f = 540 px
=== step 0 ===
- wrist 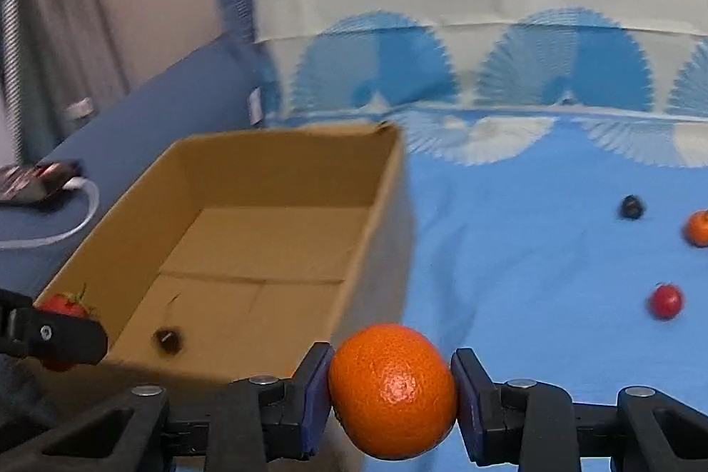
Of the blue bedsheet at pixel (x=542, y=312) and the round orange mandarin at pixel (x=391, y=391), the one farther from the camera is the blue bedsheet.
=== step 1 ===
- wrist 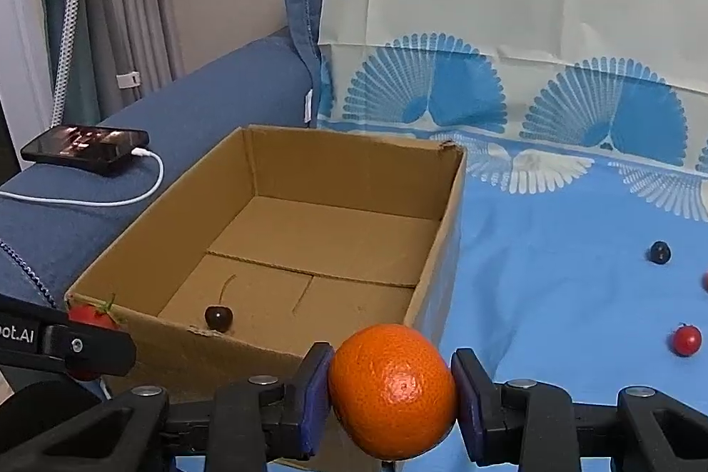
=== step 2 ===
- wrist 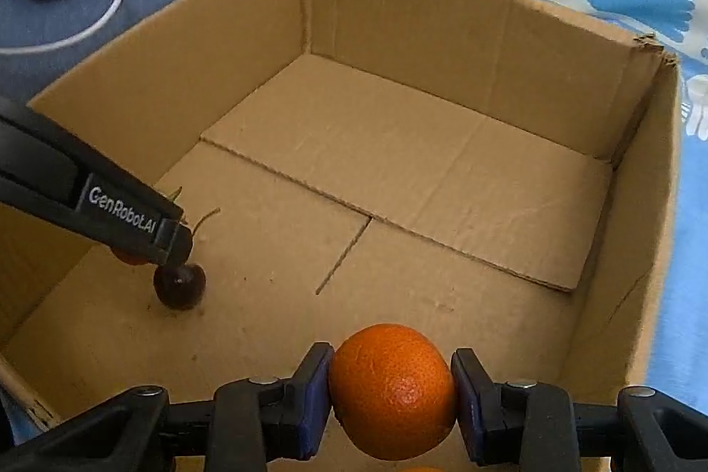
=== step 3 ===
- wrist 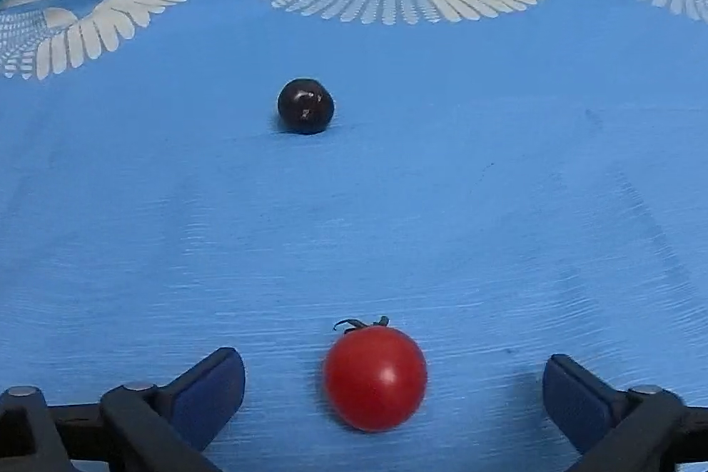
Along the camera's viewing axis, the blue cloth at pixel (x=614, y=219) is 208 mm out.
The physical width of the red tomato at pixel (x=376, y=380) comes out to 30 mm.
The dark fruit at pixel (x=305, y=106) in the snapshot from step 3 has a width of 27 mm.
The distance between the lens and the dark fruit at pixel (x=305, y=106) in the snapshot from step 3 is 241 mm.
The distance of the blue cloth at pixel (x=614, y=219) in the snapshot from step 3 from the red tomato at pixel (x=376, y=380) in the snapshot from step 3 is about 125 mm.
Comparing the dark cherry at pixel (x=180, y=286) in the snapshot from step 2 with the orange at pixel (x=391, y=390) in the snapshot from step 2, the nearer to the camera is the orange.
